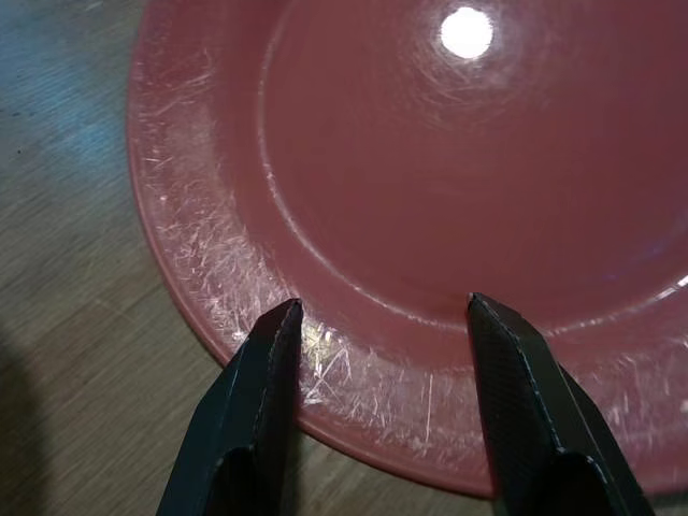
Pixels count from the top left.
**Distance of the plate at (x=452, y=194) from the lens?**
11.9 centimeters

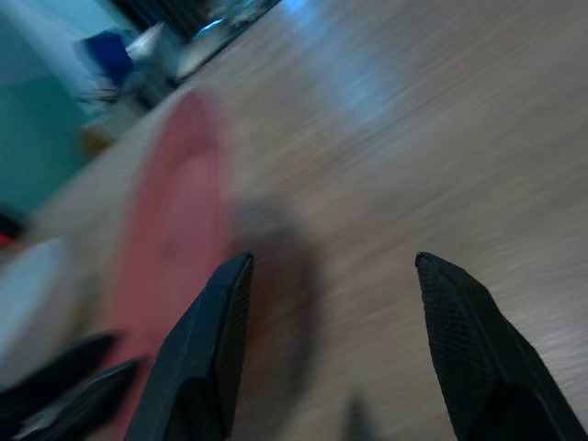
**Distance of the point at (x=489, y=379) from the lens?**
6.5 centimeters

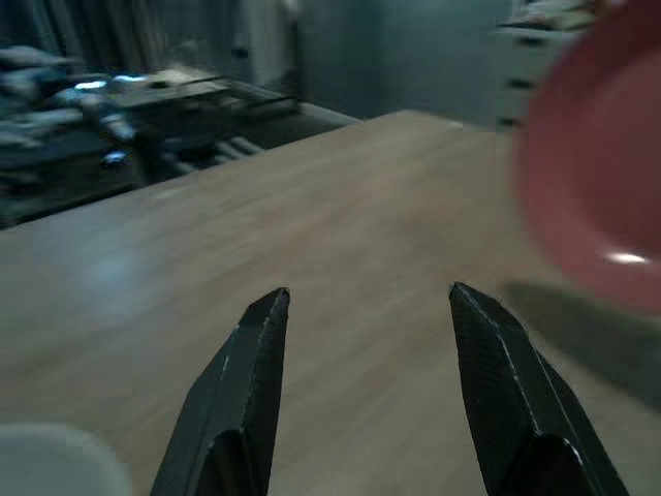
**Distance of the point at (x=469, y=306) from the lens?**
9.7 centimeters

